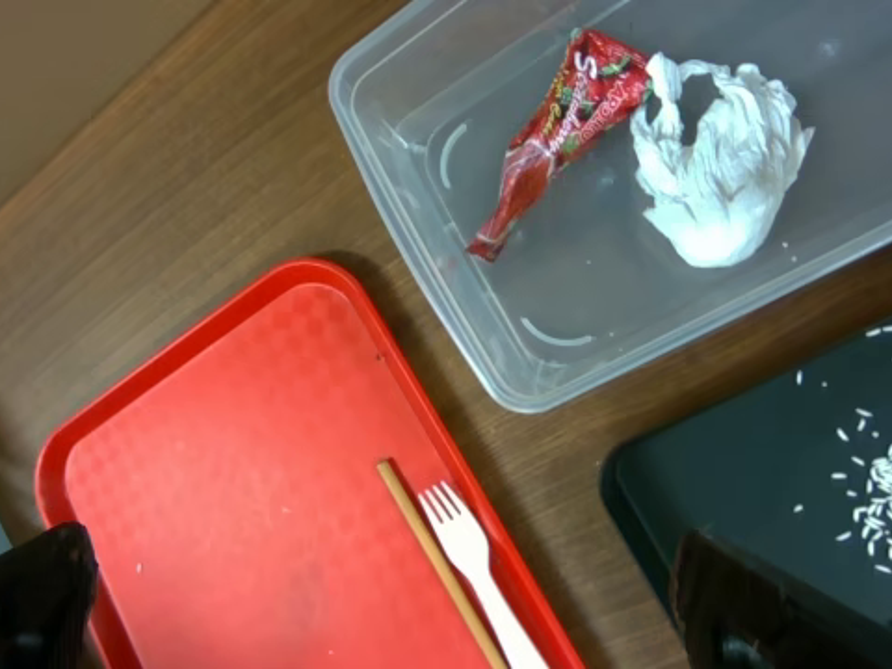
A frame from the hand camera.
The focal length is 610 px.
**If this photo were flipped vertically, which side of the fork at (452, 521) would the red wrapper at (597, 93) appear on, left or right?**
right

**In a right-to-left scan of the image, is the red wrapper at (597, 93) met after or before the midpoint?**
before

